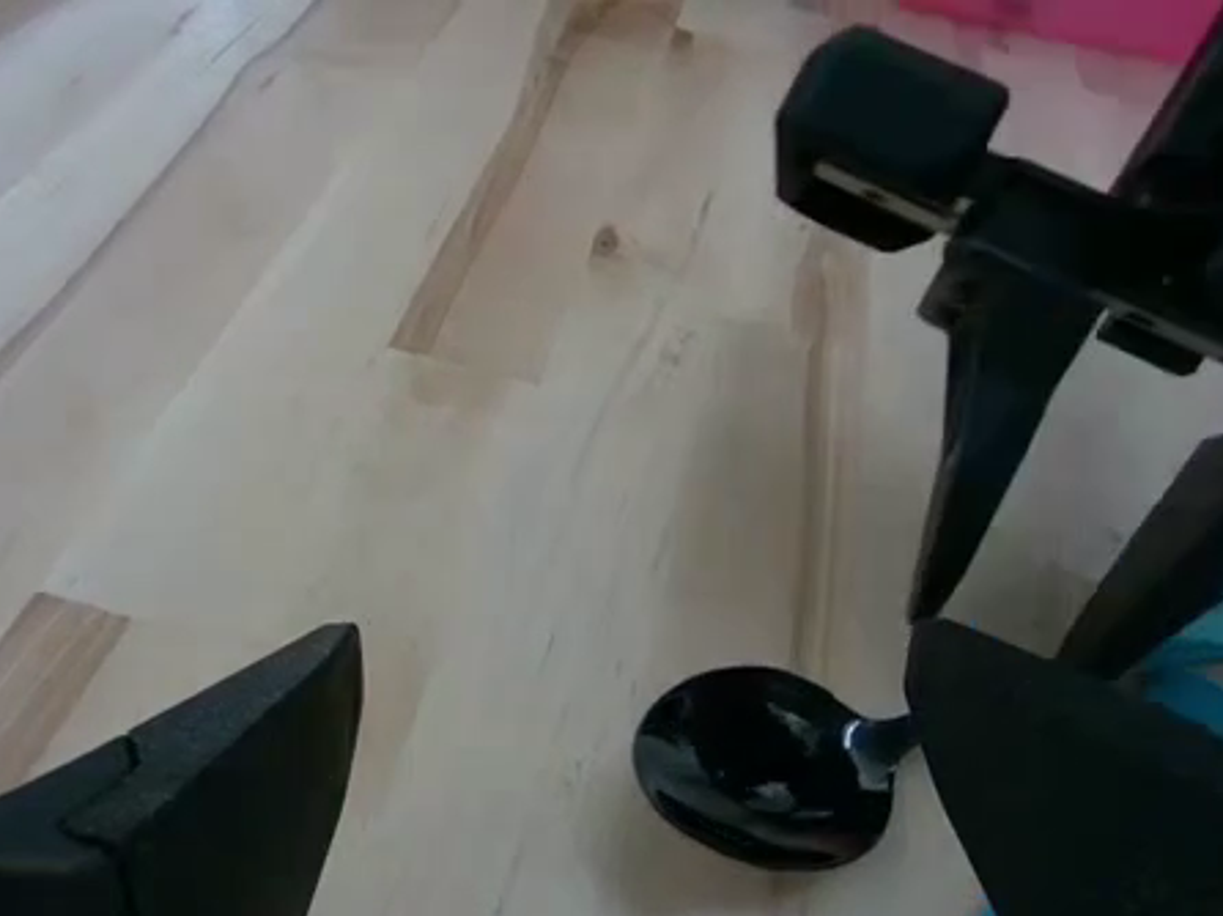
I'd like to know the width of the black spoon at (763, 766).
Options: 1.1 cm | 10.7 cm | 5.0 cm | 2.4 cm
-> 5.0 cm
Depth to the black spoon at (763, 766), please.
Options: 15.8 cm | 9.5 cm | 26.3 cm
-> 15.8 cm
